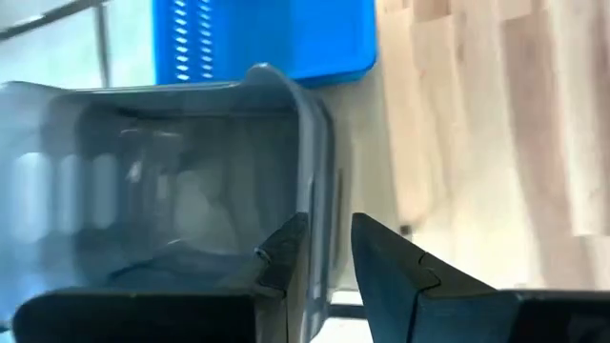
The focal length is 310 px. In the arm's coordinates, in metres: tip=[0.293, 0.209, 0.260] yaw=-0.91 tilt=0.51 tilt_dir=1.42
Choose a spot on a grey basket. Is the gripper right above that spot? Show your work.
Grey basket: pixel (191, 181)
Where the gripper would land: (401, 192)
Gap right in the image ≈ -0.168 m
Gap up in the image ≈ 0.015 m
Image right, in the arm's axes = (cos(yaw), sin(yaw)) = (cos(-0.91), sin(-0.91)) = (0.614, -0.790)
Image up, in the arm's axes = (-sin(yaw), cos(yaw)) = (0.790, 0.614)
Move = gap right * image right + gap up * image up = -0.168 * (0.614, -0.790) + 0.015 * (0.790, 0.614) = (-0.091, 0.142) m
Target = tip + move = (0.293, 0.209) + (-0.091, 0.142) = (0.202, 0.351) m
Distance to move = sqrt((-0.091)^2 + 0.142^2) = 0.169 m
Lined up (within 0.02 m)? 0.169 >= 0.02, so no
